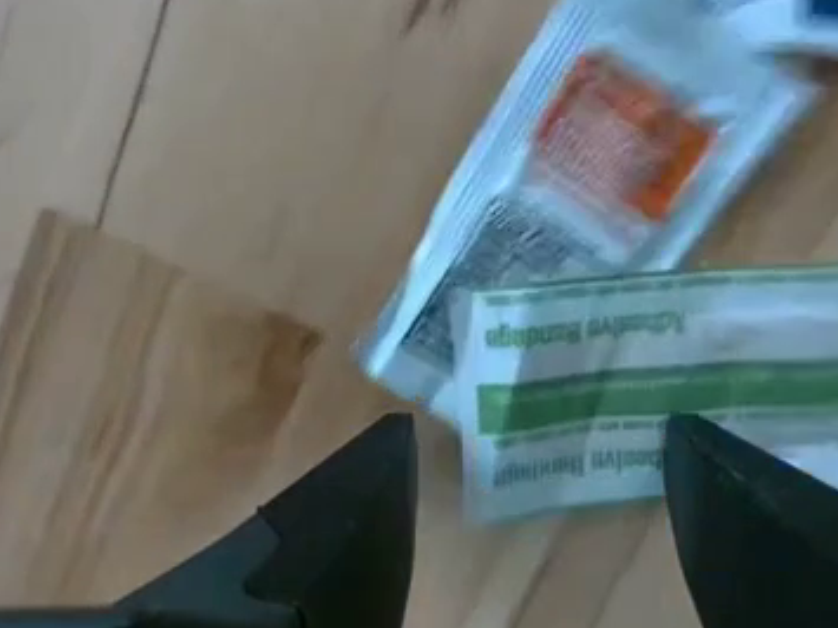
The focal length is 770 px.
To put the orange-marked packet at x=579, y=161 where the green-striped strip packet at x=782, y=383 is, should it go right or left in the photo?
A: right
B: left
A: right
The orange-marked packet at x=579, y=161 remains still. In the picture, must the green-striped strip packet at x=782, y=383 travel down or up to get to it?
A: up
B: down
A: up
